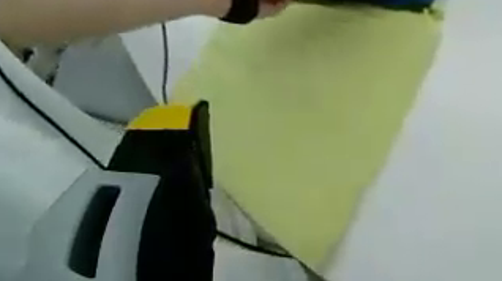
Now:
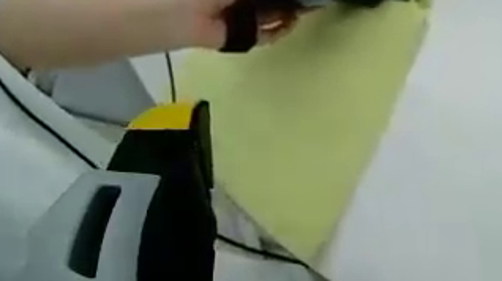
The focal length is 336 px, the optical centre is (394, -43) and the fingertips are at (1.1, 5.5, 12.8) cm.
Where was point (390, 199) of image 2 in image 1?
[400, 206]
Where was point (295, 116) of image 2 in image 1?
[304, 118]
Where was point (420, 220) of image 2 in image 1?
[429, 227]
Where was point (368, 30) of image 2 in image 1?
[382, 38]
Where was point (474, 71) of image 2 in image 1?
[486, 83]
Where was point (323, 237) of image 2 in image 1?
[330, 243]
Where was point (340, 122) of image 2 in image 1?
[350, 128]
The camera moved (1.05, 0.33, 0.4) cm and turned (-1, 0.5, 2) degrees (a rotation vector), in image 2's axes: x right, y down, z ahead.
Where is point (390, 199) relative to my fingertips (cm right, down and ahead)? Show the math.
Same point in image 1: (400, 206)
Lens distortion: too large to triangulate
Depth by eye ≈ 17.9 cm
Right of the camera ≈ -0.3 cm
Down from the camera ≈ 16.0 cm
From the fingertips = (right, down, depth) - fingertips = (-0.3, 16.0, 17.9) - (1.1, 5.5, 12.8) = (-1.4, 10.5, 5.1) cm
Between the fingers? no
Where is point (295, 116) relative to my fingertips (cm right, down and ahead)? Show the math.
Same point in image 1: (304, 118)
Lens distortion: too large to triangulate
Depth by eye ≈ 26.7 cm
Right of the camera ≈ -8.8 cm
Down from the camera ≈ 14.2 cm
From the fingertips = (right, down, depth) - fingertips = (-8.8, 14.2, 26.7) - (1.1, 5.5, 12.8) = (-9.9, 8.7, 13.9) cm
Between the fingers? no
